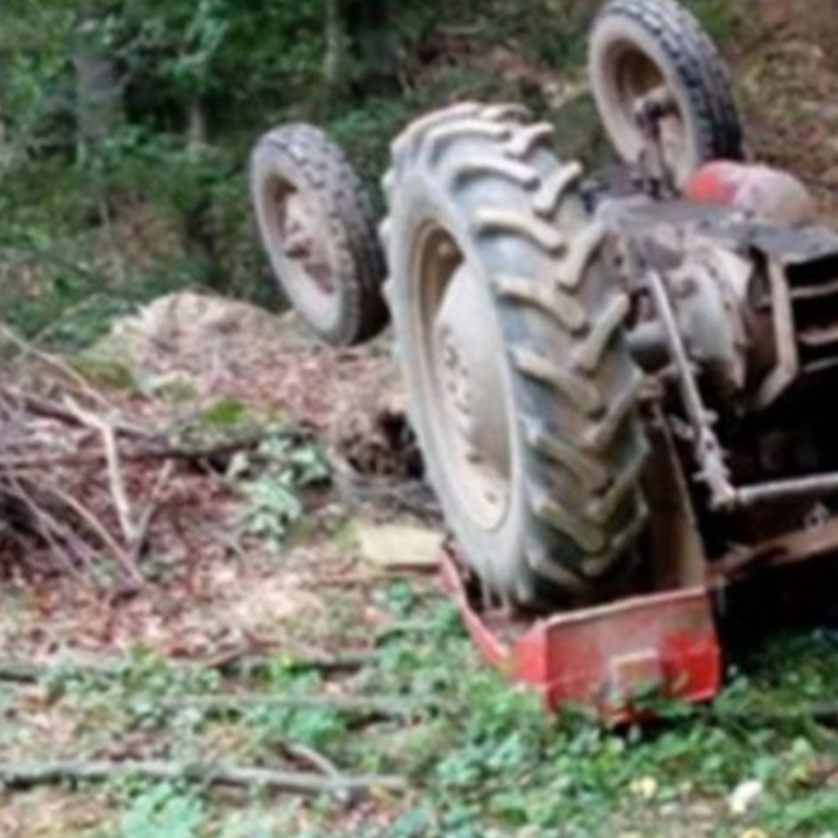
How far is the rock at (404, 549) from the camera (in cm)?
550.4
